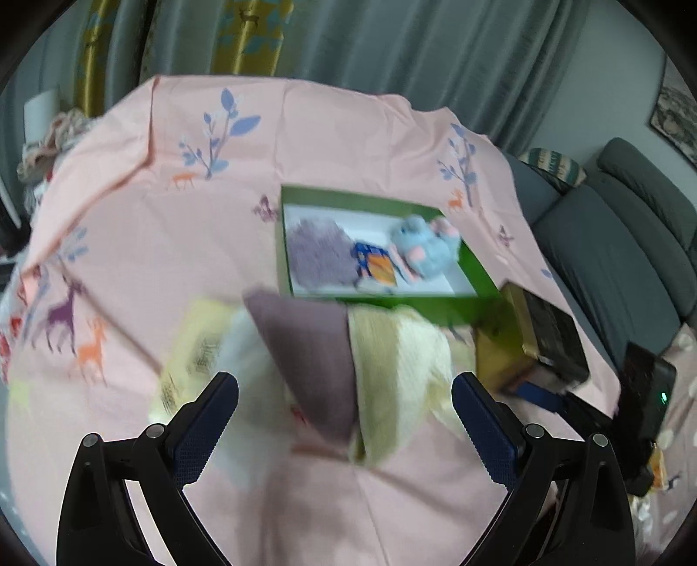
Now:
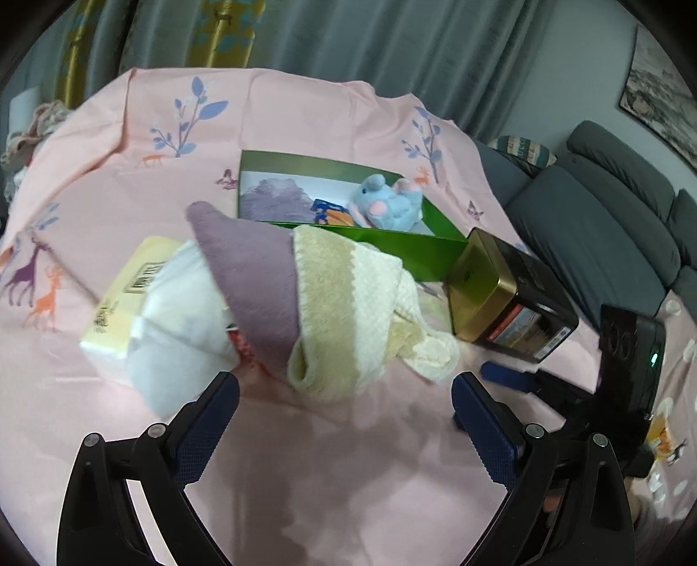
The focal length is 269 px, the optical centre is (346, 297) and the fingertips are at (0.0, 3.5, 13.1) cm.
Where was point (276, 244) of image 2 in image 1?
[333, 327]
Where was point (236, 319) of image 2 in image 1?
[298, 401]
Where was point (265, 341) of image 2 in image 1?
[325, 419]
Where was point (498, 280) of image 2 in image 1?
[522, 346]
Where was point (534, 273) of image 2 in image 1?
[555, 330]
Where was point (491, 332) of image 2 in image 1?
[513, 384]
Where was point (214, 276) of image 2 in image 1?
[275, 360]
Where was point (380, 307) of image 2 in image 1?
[419, 378]
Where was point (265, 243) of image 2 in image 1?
[322, 327]
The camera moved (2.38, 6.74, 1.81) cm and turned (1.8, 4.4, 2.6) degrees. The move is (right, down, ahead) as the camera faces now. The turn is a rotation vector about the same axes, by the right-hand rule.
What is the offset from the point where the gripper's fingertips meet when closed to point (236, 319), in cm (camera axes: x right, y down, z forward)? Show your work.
In image 1: (298, 401)
Lens distortion: too large to triangulate
Depth by eye ≈ 13.6 cm
Right of the camera ≈ -5.9 cm
Down from the camera ≈ 1.2 cm
Offset = (right, down, depth) − fingertips = (-5.9, 1.2, 13.6) − (0.0, 3.5, 13.1) = (-5.9, -2.3, 0.5) cm
Between the fingers? no
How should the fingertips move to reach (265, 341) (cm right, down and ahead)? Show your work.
In image 1: (325, 419)
Lens distortion: too large to triangulate
Depth by eye ≈ 13.7 cm
Right of the camera ≈ -4.3 cm
Down from the camera ≈ 2.3 cm
Offset = (right, down, depth) − fingertips = (-4.3, 2.3, 13.7) − (0.0, 3.5, 13.1) = (-4.3, -1.2, 0.6) cm
Between the fingers? maybe
